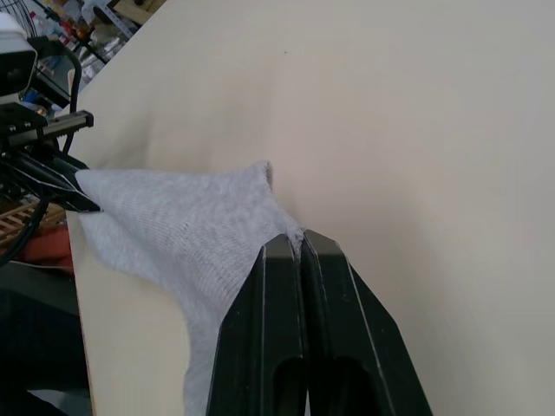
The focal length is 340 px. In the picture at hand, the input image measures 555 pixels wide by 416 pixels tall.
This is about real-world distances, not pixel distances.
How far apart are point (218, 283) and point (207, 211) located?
3.1 centimetres

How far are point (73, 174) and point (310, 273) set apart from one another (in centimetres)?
21.8

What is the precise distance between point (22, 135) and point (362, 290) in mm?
253

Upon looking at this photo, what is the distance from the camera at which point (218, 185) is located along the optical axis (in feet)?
0.45

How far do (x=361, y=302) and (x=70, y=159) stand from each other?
255 mm

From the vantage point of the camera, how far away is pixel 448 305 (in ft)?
0.44

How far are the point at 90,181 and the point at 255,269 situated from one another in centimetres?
16.3

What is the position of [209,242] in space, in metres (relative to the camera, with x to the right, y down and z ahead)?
(-0.024, 0.012, 0.117)

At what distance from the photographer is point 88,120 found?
266 millimetres

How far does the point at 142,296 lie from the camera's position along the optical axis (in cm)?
24.6

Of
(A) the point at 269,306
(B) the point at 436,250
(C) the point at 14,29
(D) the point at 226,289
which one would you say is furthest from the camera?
(C) the point at 14,29

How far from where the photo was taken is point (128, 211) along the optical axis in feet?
0.52

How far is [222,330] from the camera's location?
6.3cm

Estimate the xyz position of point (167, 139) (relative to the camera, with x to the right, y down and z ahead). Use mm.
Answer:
(-109, -66, 334)

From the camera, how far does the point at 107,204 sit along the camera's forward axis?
7.10 inches

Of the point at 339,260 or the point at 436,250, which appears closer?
the point at 339,260

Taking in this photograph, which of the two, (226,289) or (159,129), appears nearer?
(226,289)

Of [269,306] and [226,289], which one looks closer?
[269,306]

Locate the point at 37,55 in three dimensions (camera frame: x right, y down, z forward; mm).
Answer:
(-161, -101, 224)

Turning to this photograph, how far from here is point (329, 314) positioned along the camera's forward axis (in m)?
0.06

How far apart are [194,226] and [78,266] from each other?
25.9 cm

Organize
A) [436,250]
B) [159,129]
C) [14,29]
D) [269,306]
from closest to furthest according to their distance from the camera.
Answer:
[269,306] < [436,250] < [14,29] < [159,129]

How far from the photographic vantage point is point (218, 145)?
28.0 centimetres
